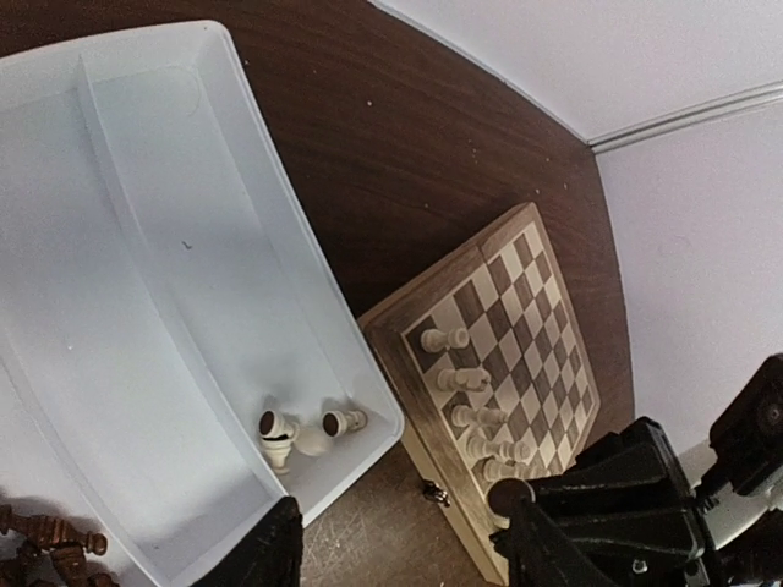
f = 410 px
The white tray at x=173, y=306, the board at x=498, y=287: which is nearer to the fingertips? The white tray
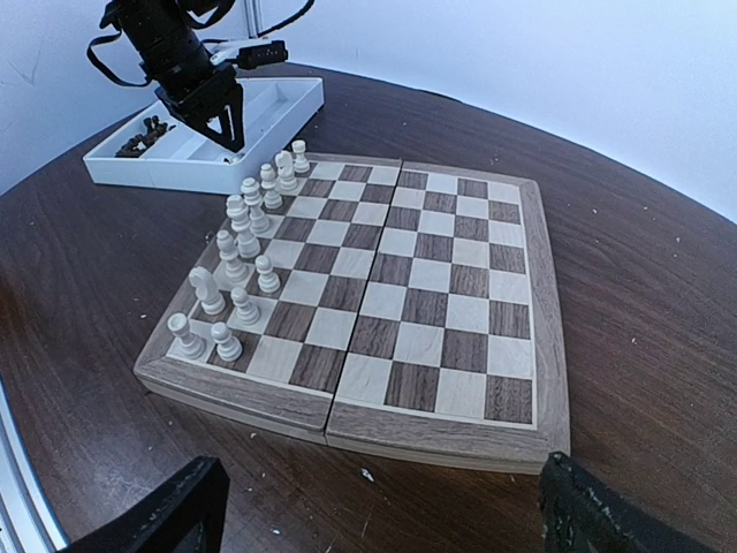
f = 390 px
The board at x=405, y=340, the white tray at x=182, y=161: which is nearer to the fingertips? The board
